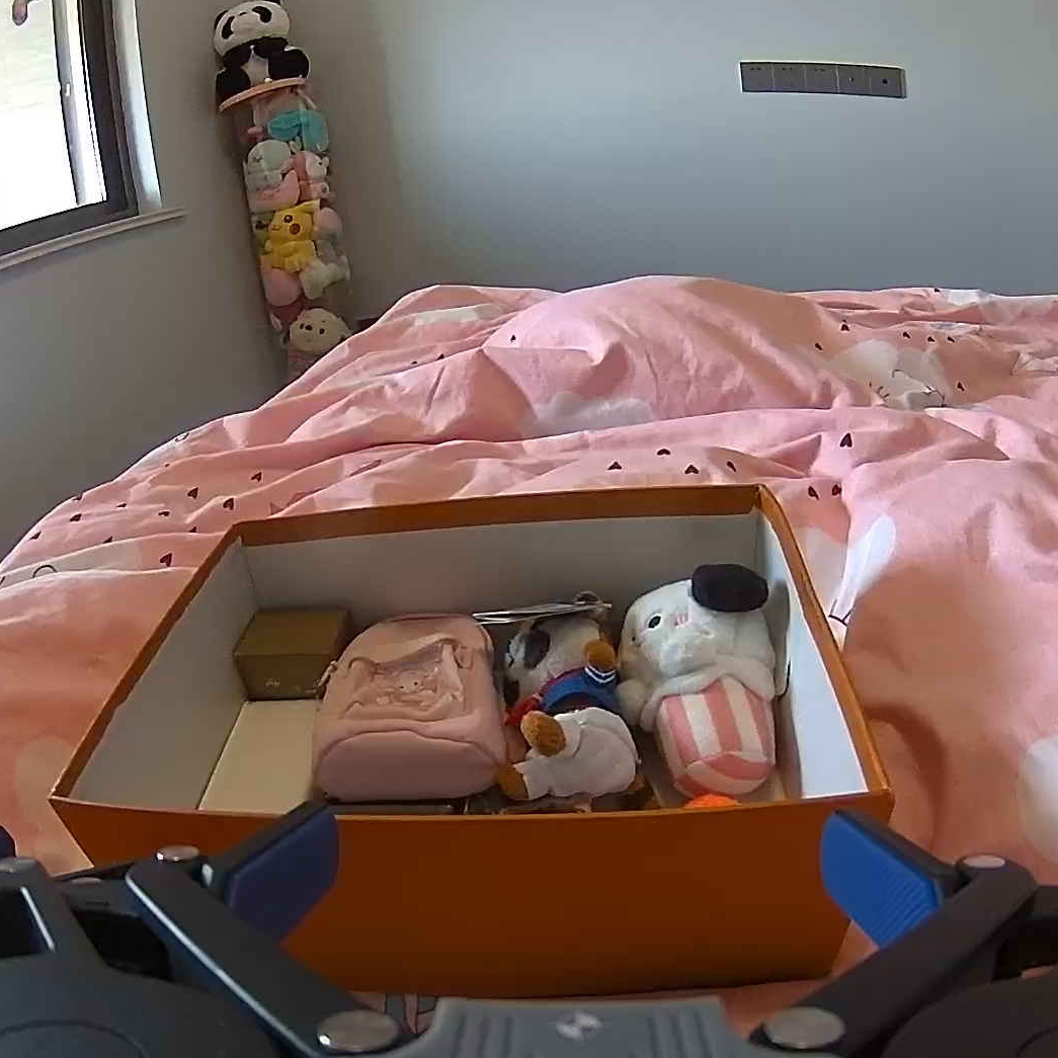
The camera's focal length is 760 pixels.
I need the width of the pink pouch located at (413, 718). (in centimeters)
around 8.9 cm

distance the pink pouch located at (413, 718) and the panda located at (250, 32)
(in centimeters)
around 226.1 cm

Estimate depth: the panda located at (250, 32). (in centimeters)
around 149.9 cm

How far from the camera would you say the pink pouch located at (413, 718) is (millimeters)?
around 342 mm

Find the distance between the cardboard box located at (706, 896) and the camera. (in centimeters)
around 23.6 cm

